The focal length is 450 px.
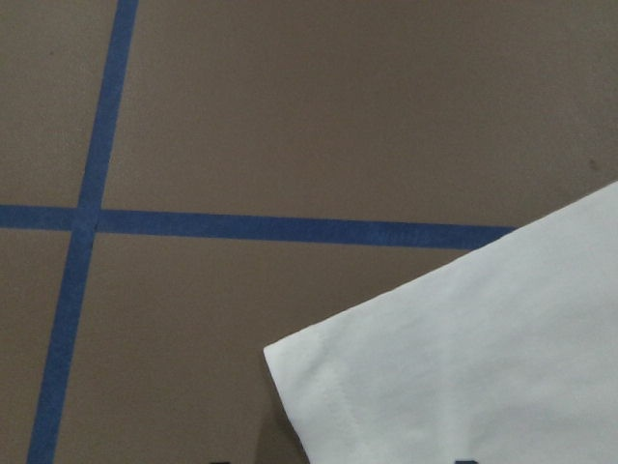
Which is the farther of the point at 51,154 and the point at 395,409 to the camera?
the point at 51,154

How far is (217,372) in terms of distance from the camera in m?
0.167

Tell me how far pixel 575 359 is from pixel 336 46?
15.8cm

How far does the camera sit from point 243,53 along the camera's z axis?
202 mm

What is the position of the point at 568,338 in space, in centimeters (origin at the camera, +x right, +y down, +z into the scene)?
(9.4, 3.8, 16.3)

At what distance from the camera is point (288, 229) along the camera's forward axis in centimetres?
18.0

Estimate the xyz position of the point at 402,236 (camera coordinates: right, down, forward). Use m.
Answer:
(0.036, 0.001, 0.177)

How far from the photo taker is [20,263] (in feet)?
0.598

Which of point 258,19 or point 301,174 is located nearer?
point 301,174

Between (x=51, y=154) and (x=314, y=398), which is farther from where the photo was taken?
(x=51, y=154)

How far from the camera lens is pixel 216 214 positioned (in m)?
0.183

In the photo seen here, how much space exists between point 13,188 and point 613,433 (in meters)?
0.250

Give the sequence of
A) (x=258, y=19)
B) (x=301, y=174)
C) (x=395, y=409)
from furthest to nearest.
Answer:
1. (x=258, y=19)
2. (x=301, y=174)
3. (x=395, y=409)

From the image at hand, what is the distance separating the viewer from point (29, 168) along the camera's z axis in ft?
0.633

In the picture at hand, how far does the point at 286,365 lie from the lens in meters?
0.165

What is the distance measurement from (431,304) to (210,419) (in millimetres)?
91

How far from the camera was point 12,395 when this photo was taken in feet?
0.555

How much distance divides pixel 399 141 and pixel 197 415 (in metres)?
0.133

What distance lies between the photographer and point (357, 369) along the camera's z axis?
0.164 meters

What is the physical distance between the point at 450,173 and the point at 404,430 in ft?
0.327

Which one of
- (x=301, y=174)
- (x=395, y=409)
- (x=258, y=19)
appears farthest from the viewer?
(x=258, y=19)

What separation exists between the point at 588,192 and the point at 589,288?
0.038 meters

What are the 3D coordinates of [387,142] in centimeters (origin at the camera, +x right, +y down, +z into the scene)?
(3.3, -3.8, 18.7)
